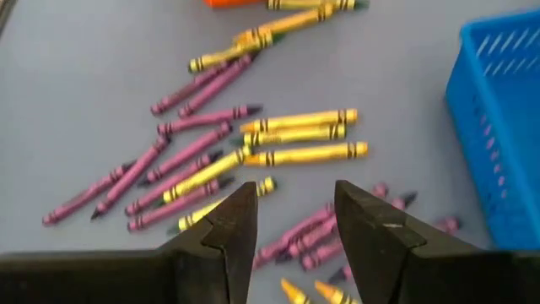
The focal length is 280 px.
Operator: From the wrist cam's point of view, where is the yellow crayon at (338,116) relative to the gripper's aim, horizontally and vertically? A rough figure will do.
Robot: Right: 0.04 m; up: 0.01 m.
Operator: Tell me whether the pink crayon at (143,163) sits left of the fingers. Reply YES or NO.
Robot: YES.
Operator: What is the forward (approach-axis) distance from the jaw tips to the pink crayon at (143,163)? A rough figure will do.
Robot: 0.12 m.
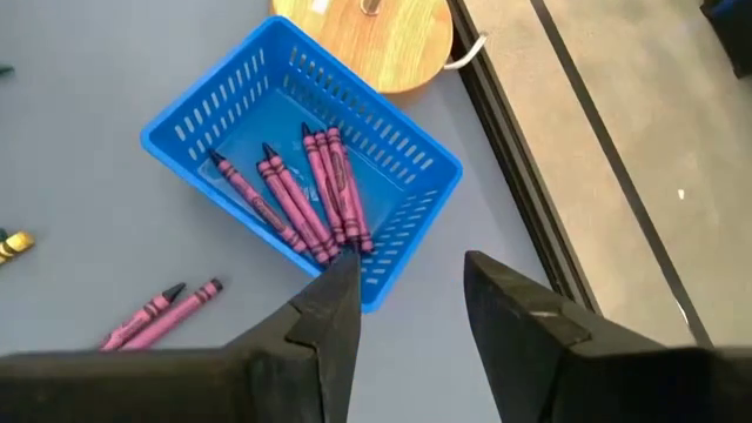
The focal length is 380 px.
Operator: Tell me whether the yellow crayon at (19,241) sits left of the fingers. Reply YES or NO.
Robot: YES.
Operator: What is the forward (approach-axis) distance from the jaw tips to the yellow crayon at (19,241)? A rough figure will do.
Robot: 0.09 m.
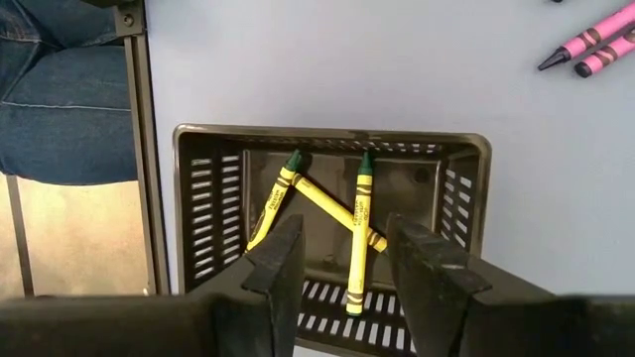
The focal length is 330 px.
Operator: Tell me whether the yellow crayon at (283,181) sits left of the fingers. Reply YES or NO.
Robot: YES.
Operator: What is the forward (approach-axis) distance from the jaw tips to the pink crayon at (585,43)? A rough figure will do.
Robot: 0.07 m.
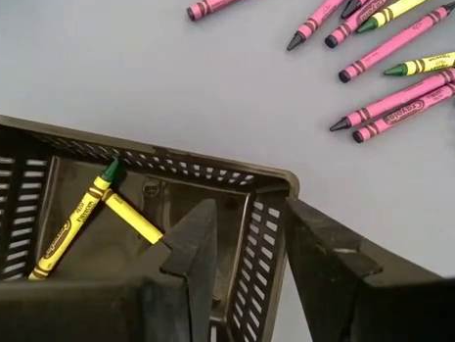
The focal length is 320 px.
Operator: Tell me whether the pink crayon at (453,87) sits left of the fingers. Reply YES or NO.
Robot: NO.
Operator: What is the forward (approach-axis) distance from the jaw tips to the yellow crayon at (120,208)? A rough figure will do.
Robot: 0.08 m.
